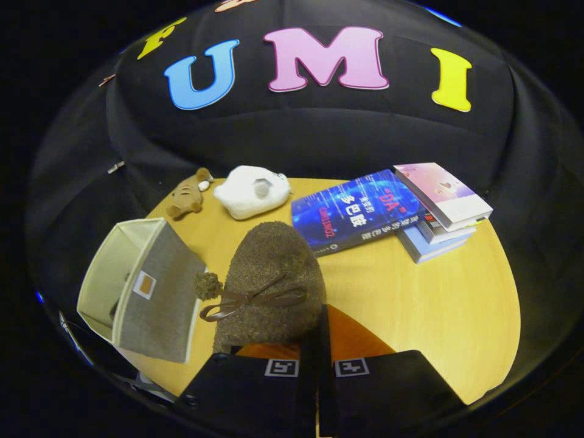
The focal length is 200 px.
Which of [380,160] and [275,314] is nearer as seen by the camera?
[275,314]

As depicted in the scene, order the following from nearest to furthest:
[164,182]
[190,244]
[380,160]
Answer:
[190,244] → [380,160] → [164,182]

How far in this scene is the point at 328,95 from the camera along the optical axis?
0.49 m

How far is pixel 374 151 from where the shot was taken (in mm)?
601

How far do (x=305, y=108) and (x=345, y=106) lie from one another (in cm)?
12.8

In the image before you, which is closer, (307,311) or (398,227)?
(307,311)

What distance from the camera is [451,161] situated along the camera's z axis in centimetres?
54.1

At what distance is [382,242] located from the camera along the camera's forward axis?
15.78 inches

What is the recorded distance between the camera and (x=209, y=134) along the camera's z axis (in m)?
0.67

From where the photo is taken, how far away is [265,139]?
0.65 m

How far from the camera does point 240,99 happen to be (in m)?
0.55

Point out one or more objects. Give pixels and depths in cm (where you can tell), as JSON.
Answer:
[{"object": "storage box", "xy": [145, 292]}, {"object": "table", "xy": [440, 304], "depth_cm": 25.4}, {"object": "brown fuzzy shoe", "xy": [269, 286]}]

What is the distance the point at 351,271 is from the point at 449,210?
24.6cm

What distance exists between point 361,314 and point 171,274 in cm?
33.7

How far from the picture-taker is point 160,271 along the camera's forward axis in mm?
268

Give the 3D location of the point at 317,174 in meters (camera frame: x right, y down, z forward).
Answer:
(0.090, -0.188, 0.721)

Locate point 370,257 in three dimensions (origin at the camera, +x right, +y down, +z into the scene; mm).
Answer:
(157, 88, 376)

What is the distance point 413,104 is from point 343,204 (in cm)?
46.2
